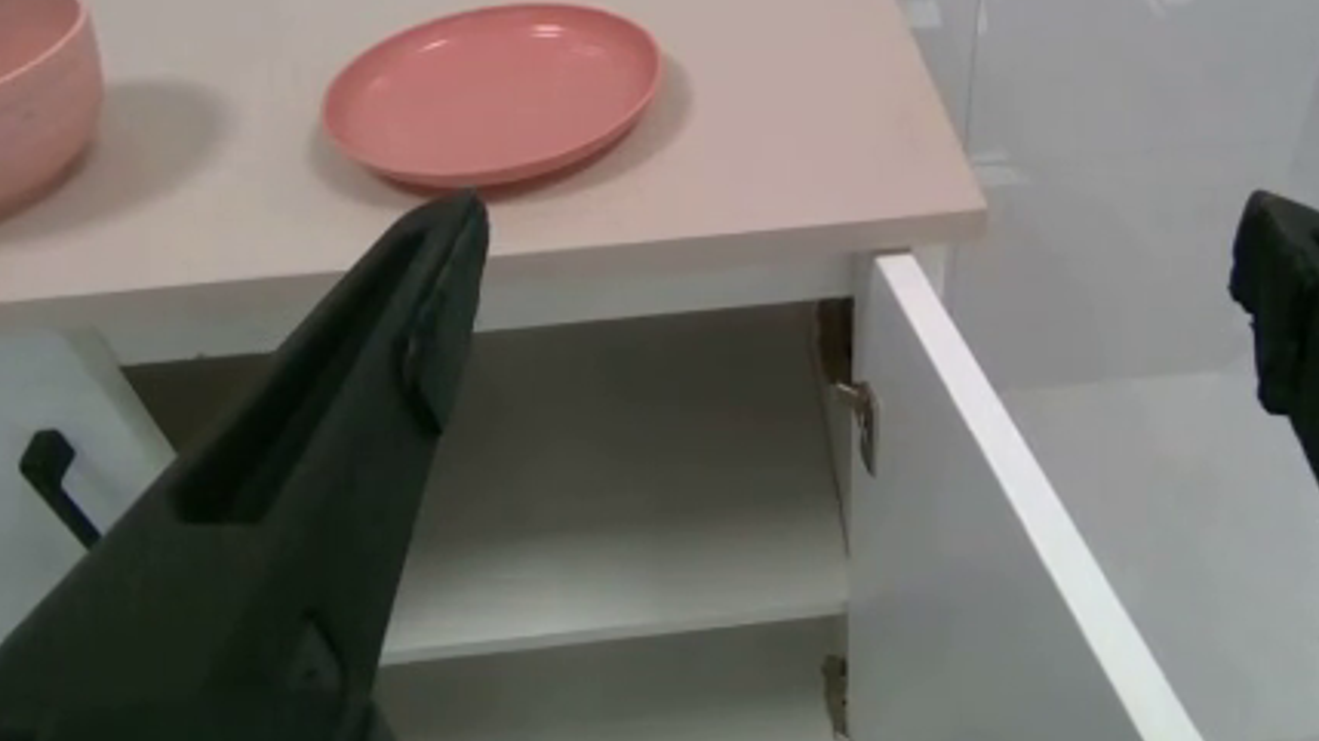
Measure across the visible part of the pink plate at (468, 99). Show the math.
Real size ≈ 16.5 cm
Endpoints: (323, 120), (658, 72)
Apparent size = √((658 − 323)² + (120 − 72)²) = 338 px
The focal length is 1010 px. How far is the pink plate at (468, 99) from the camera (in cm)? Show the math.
Depth = focal length × real size / apparent size = 1010 × 16.5 / 338 = 49.3 cm
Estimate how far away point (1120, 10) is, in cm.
109.3
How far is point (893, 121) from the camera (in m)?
0.495
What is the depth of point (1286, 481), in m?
1.192
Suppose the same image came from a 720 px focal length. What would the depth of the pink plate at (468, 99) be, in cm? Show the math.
Depth = focal length × real size / apparent size = 720 × 16.5 / 338 = 35.1 cm
